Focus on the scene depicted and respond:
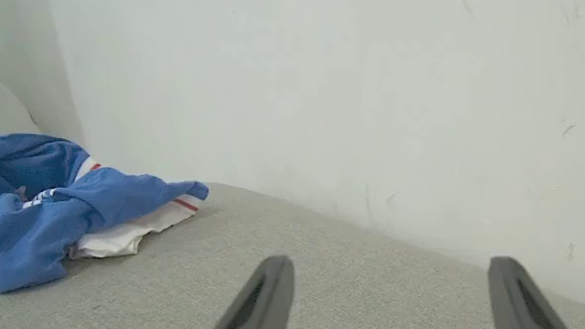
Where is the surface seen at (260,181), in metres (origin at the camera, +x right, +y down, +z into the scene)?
(-0.049, 0.027, 0.800)

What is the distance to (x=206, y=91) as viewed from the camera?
82.8 cm

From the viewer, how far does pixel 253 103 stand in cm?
75.9

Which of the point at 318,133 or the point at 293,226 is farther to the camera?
the point at 318,133

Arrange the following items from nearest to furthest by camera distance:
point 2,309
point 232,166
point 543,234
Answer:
point 2,309
point 543,234
point 232,166

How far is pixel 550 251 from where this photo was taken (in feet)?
1.560

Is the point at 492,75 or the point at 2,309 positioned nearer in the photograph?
the point at 2,309

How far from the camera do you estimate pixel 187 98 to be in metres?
0.872

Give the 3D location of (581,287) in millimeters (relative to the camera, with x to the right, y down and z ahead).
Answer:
(304, 126, 458)

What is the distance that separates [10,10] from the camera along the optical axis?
4.086 feet

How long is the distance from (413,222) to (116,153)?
720 millimetres

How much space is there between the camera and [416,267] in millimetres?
431

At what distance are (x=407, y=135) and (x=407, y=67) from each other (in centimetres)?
7.7

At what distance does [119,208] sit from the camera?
500 mm

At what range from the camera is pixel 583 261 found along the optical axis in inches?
17.76

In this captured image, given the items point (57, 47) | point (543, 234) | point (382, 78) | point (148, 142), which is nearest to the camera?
point (543, 234)

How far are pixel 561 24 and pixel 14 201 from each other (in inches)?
20.26

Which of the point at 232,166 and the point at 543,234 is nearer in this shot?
the point at 543,234

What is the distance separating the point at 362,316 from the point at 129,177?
28.1 cm

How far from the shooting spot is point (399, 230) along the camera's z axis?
62.2 cm

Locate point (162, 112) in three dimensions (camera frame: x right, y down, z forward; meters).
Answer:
(-0.220, -0.086, 0.939)

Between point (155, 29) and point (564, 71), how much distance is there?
65.1 cm

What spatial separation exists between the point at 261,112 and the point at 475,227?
1.179ft
